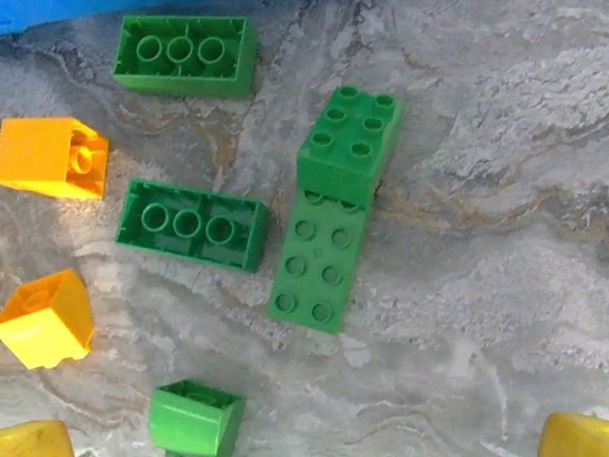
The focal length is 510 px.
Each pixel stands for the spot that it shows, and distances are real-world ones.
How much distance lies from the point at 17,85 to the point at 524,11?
265 mm

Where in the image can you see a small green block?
(197, 423)

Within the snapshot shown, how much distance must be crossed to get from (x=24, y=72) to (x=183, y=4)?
98 mm

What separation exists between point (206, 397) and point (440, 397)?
0.103 meters

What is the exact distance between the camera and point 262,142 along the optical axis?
0.821 ft

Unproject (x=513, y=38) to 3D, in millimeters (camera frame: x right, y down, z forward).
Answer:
(95, -87, 235)

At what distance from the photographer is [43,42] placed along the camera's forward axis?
285 mm

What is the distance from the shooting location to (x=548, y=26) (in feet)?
0.766

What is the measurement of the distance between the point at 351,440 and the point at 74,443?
0.136m

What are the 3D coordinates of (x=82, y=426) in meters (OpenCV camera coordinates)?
(-0.109, 0.097, 0.244)

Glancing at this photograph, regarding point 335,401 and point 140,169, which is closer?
point 335,401

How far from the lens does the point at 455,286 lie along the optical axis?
0.222 meters

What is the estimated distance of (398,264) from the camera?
9.00 inches

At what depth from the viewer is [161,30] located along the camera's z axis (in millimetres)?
252

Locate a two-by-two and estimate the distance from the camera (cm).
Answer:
(351, 135), 20.9 cm

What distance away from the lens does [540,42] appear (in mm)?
233

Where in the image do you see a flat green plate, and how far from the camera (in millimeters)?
[316,269], 216 millimeters

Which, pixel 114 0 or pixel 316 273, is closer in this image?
pixel 316 273

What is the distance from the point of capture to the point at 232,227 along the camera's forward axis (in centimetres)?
22.2

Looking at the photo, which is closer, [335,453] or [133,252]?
[335,453]
